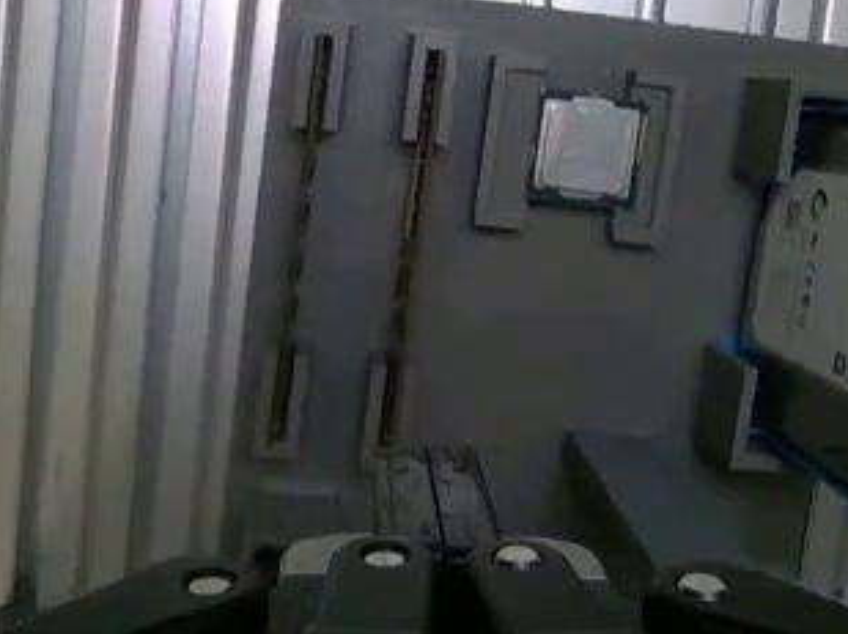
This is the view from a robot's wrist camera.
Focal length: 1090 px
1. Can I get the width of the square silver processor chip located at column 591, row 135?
3 cm.
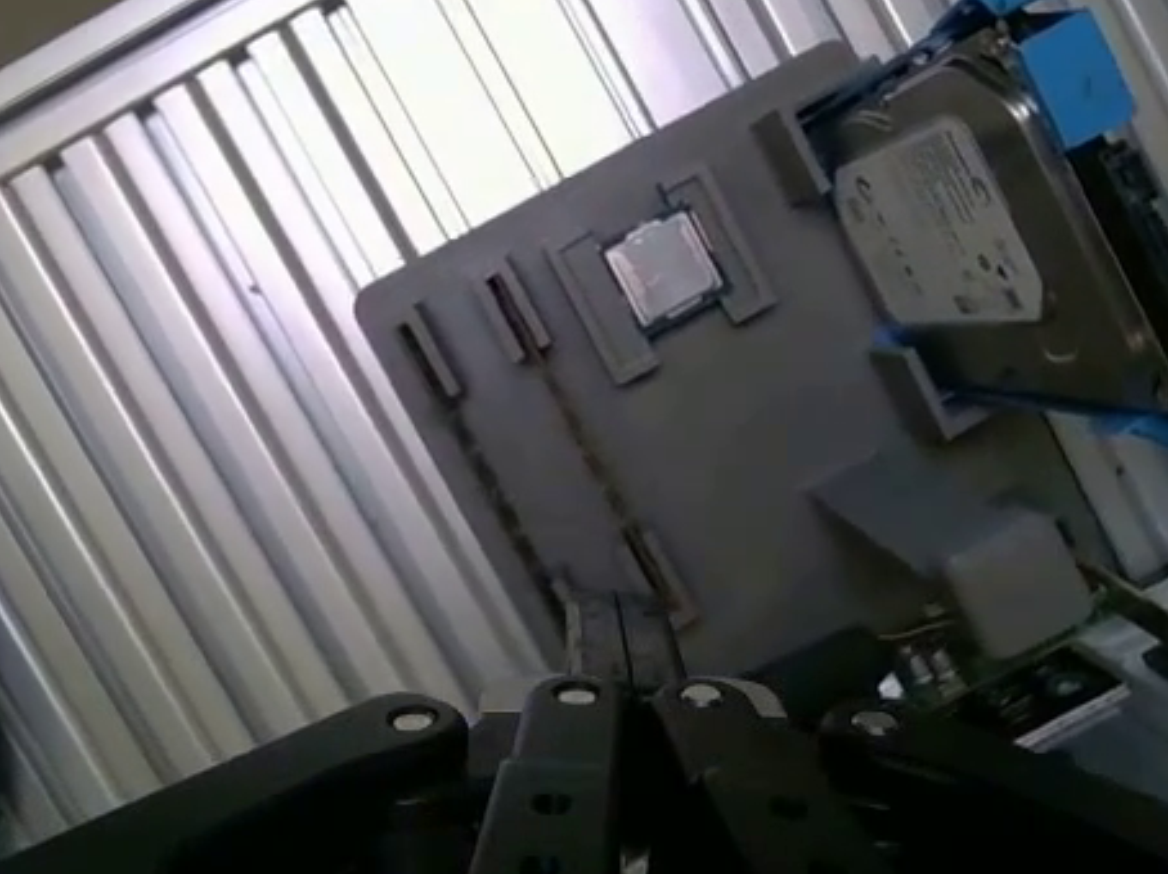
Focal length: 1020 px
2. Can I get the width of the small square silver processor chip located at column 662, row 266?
3 cm.
